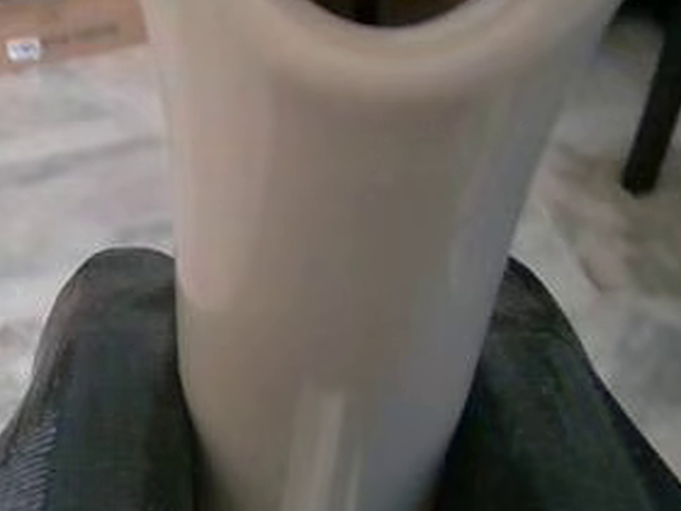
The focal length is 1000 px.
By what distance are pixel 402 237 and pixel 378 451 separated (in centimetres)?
1.7

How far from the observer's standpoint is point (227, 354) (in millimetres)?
63

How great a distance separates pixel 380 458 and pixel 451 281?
0.049ft

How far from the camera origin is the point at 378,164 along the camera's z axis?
0.183 ft

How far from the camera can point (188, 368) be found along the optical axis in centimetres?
6.8

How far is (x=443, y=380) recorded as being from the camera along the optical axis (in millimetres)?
66

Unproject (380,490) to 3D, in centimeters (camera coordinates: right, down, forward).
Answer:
(0.3, 1.6, 7.0)

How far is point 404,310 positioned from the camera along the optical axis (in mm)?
60

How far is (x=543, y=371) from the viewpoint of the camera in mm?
75

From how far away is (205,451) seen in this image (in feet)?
0.233

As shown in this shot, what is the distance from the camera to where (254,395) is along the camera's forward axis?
0.064 meters

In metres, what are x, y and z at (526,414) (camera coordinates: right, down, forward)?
(0.013, 0.011, 0.071)

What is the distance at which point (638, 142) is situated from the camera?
1.266 metres

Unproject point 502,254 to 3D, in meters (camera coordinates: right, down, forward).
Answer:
(0.010, 0.000, 0.063)

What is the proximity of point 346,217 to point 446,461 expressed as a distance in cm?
2.6
